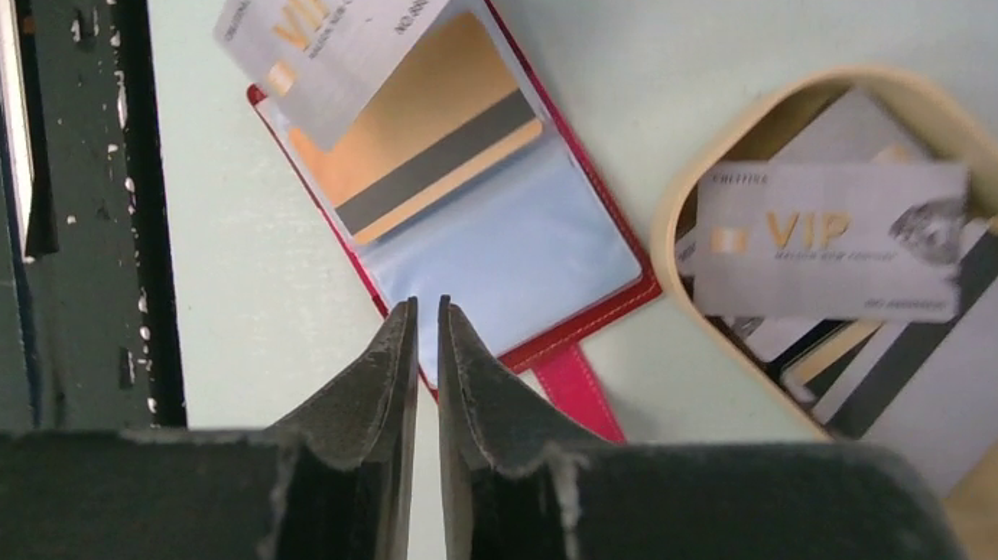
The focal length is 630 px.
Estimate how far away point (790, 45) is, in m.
0.232
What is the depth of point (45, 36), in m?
0.272
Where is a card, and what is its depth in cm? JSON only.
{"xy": [829, 237], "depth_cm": 21.1}
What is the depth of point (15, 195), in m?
0.281
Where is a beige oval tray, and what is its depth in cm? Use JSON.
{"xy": [995, 497], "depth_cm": 23.0}
